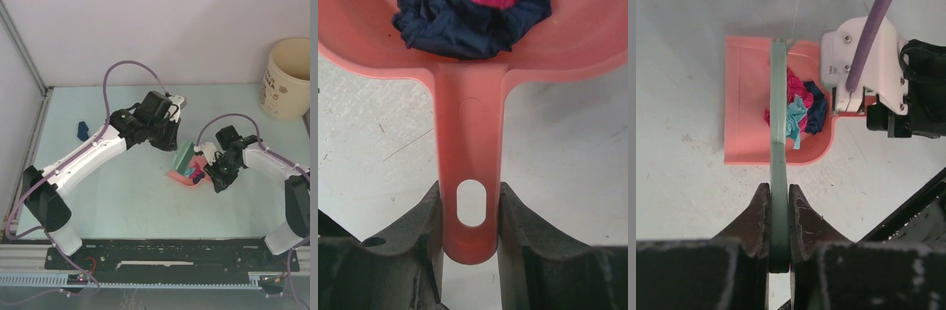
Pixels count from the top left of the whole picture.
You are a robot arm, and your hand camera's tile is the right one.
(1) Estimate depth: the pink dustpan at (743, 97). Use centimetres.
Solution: around 33.7 centimetres
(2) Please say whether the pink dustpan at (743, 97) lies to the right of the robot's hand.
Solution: no
